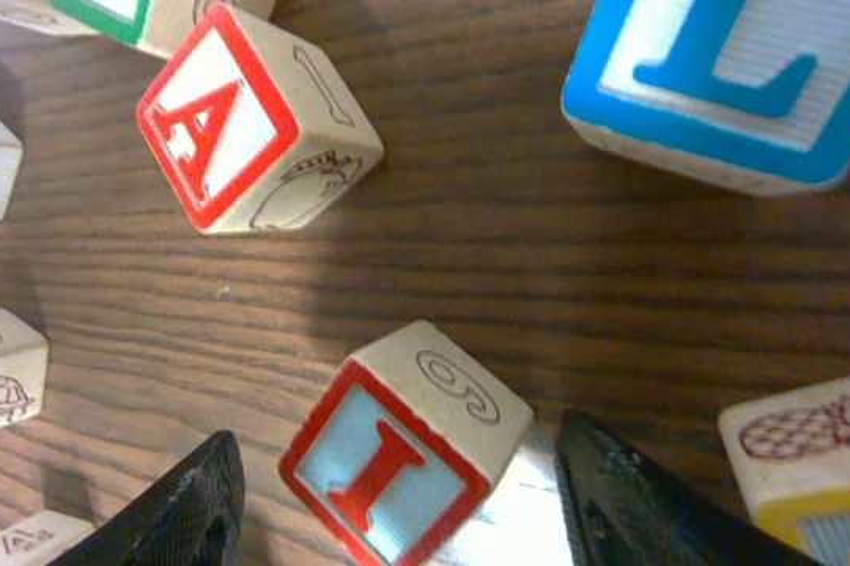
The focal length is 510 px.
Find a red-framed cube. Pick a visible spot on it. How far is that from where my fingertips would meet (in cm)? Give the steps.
Where the fingertips would meet: at (387, 467), depth ≈ 9.5 cm
Red-framed cube: at (262, 139), depth ≈ 8.3 cm
Forward = object depth − fingertip depth = 8.3 − 9.5 = -1.2 cm
Right of the fingertips ≈ -2.0 cm
Down from the fingertips ≈ -5.8 cm
Total distance = √(forward² + right² + down²) = √((-1.2)² + (-2.0)² + (-5.8)²) = 6.3 cm
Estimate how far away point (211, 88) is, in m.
0.09
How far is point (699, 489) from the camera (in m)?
0.09
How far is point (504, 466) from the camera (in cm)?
7.8
